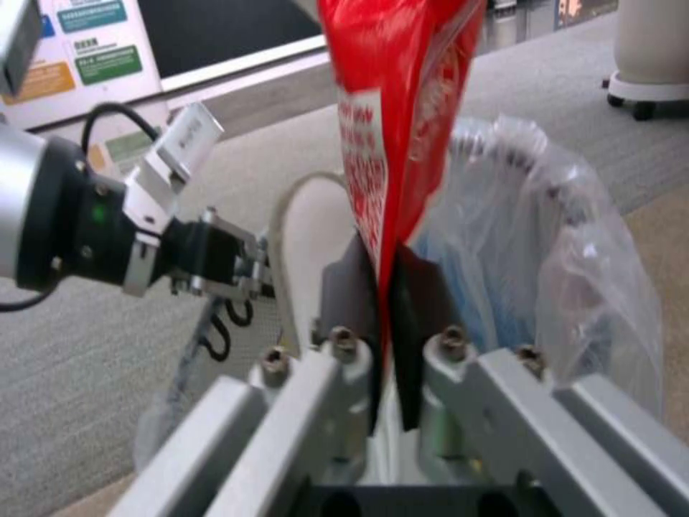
Q: Point (223, 238) is how far from the camera?
[1] 13.5 cm [2] 21.0 cm [3] 32.7 cm [4] 50.8 cm
A: 2
Q: Checking: how far is point (266, 290) from my camera right now?
[1] 10.3 cm [2] 6.8 cm [3] 23.4 cm [4] 15.5 cm
A: 3
Q: From where this photo was taken, how far away is point (665, 258)?
[1] 27.0 cm [2] 45.3 cm [3] 127.1 cm [4] 75.9 cm
A: 4
Q: Can you measure point (613, 104) to point (223, 238)?
[1] 180.5 cm [2] 113.5 cm [3] 287.0 cm
A: 1
Q: Compute the depth of point (126, 276) in camera coordinates.
[1] 40.5 cm [2] 4.3 cm [3] 19.2 cm [4] 9.0 cm
A: 3
Q: I'd like to know which is nearer the camera: point (59, 201) or point (613, 104).
[1] point (59, 201) [2] point (613, 104)
A: 1
